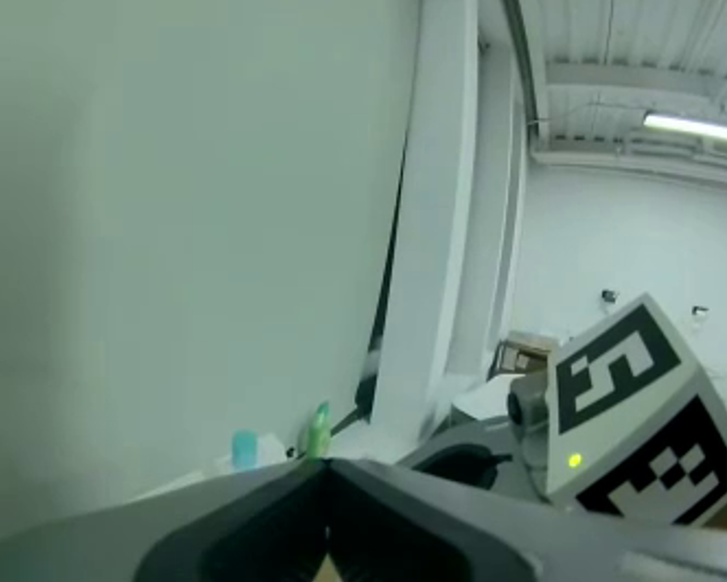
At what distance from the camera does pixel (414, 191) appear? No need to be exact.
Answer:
114 centimeters
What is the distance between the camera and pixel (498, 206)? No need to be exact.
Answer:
196 centimeters
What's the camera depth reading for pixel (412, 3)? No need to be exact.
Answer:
102 centimeters
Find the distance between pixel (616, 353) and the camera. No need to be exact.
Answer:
12 centimeters
